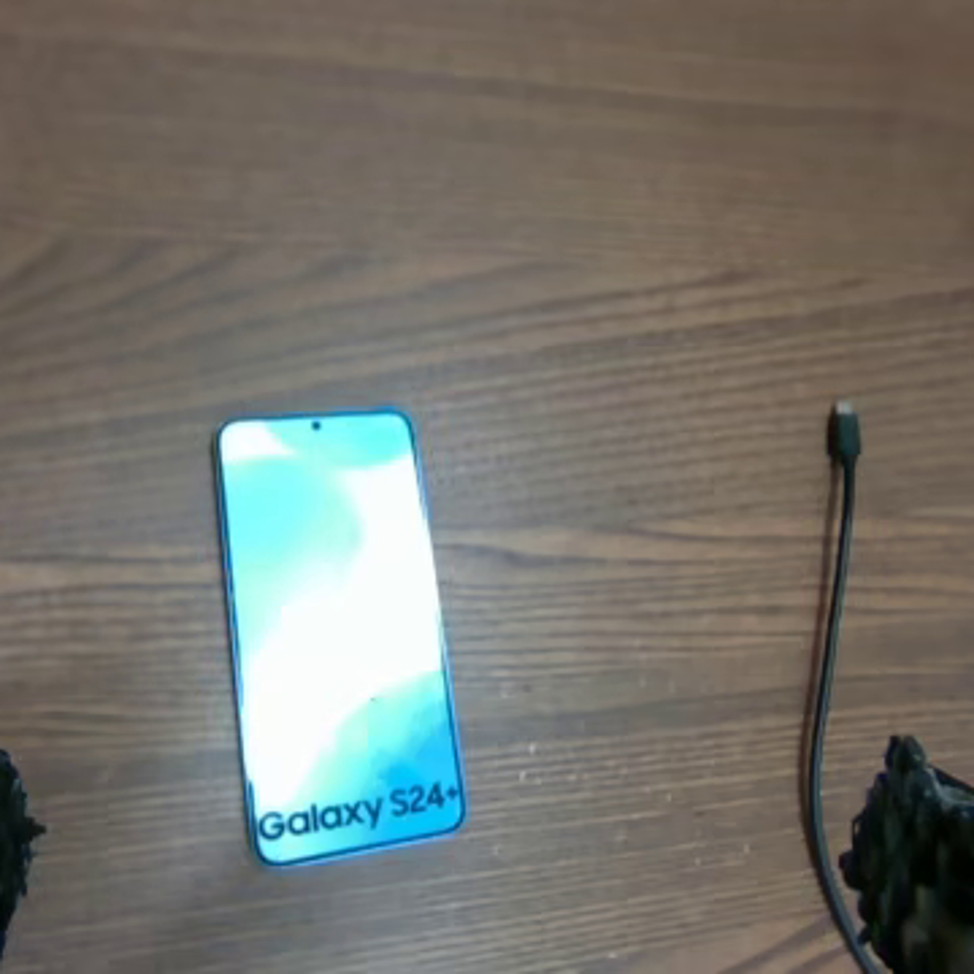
Operator: How long does the phone measure from end to end?
Robot: ~6.2 inches.
Operator: how wide the phone is?
Robot: ~2.9 inches.
Operator: How far does the phone lie from the point of view of this shot?
Robot: ~12.2 inches.
